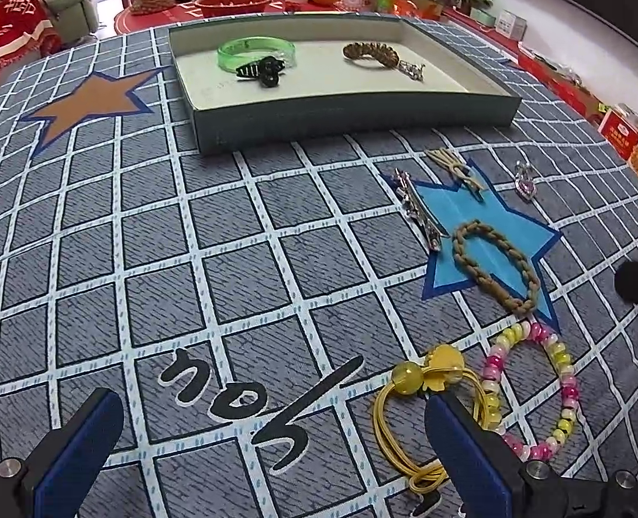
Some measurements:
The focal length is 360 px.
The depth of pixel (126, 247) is 17cm.
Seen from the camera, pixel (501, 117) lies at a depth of 29cm.
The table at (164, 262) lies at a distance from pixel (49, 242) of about 8cm.
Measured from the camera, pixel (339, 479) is 12cm away.
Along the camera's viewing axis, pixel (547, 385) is 15cm out.
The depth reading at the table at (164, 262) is 17cm.
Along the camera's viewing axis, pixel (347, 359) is 15cm out.
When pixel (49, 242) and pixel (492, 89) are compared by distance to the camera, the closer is pixel (49, 242).
